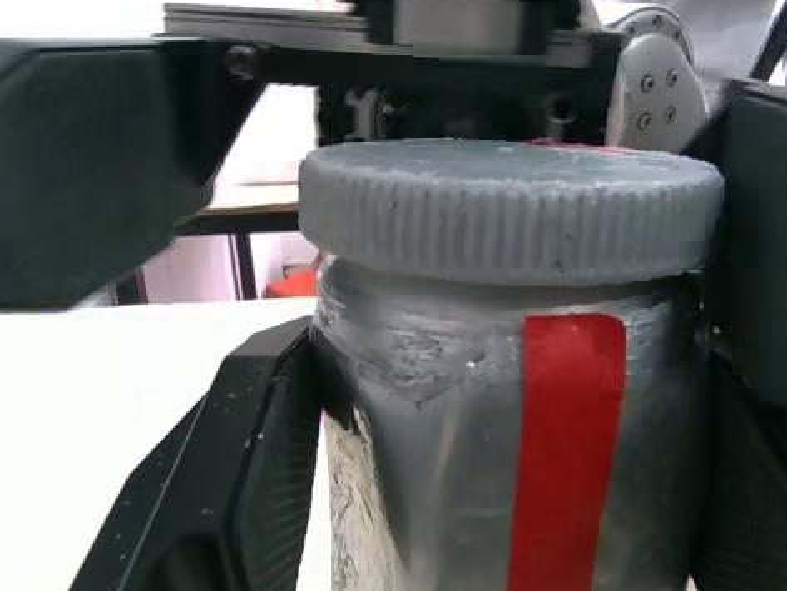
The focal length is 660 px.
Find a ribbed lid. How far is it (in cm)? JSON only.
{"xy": [511, 208], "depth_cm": 6.1}
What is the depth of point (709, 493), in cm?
7.9
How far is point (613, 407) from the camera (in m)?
0.067
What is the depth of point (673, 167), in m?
0.074
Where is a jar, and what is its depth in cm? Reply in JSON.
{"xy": [490, 510], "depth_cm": 7.0}
